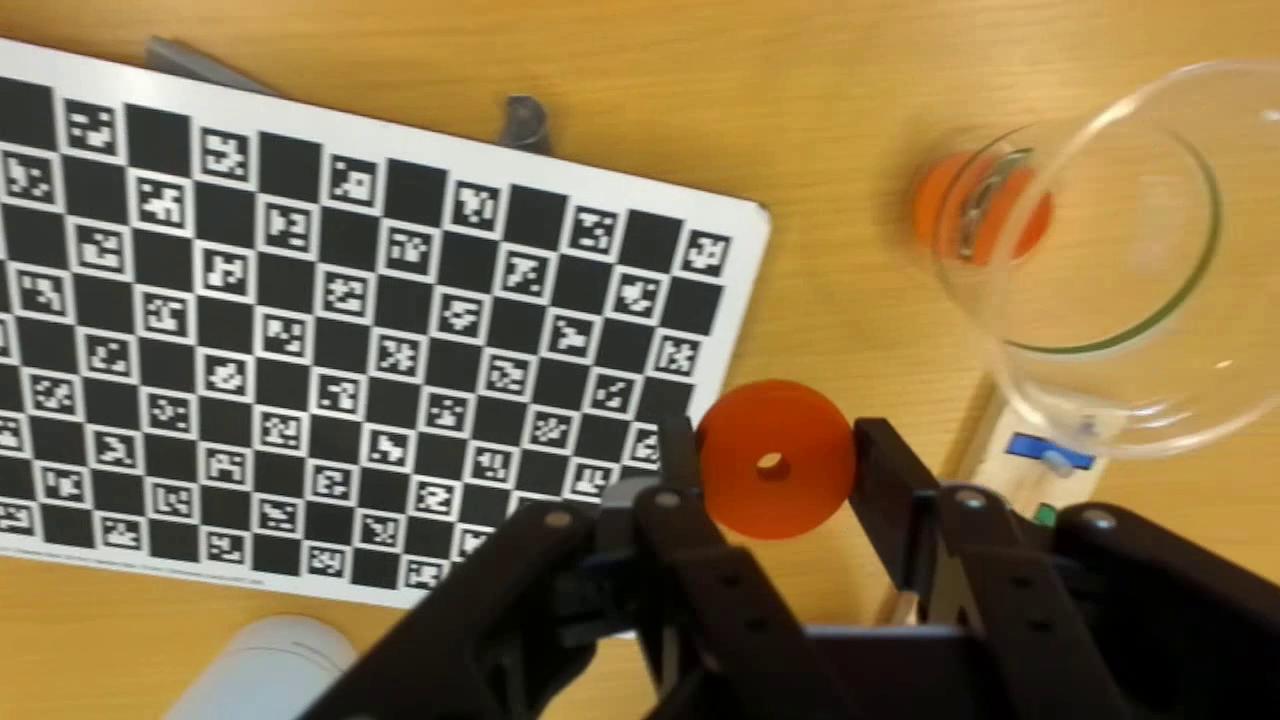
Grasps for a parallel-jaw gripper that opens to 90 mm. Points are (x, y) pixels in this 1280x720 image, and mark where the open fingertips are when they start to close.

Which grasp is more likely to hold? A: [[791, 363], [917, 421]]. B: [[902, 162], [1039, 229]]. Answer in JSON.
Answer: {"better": "B", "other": "misses"}

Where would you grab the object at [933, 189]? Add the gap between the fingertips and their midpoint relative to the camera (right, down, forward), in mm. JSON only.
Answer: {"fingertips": [[902, 197], [1023, 268]], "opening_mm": 46, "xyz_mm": [96, -39, 219]}

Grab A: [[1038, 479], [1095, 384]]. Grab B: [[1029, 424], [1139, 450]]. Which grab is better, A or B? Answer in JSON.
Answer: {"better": "A", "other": "slips"}

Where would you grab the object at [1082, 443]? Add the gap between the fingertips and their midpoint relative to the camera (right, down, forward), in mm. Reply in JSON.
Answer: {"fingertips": [[1042, 484], [1131, 388]], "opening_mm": 51, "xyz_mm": [177, 29, 293]}

